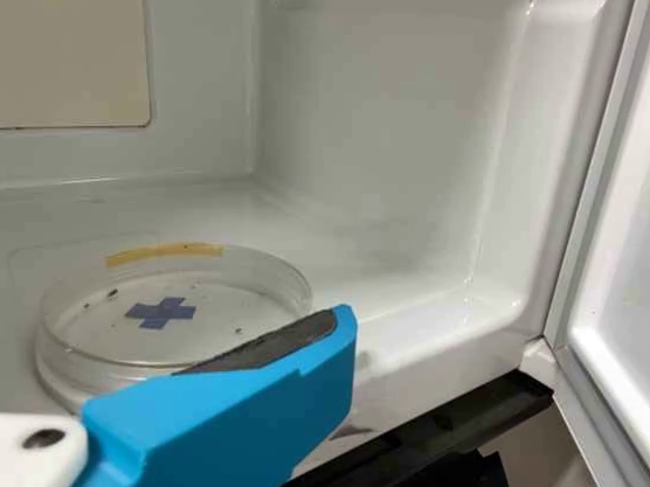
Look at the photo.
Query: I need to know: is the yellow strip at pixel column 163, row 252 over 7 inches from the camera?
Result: yes
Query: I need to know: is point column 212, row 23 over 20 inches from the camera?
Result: no
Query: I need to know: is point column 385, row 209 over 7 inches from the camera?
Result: yes
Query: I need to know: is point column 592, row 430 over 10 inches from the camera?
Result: no
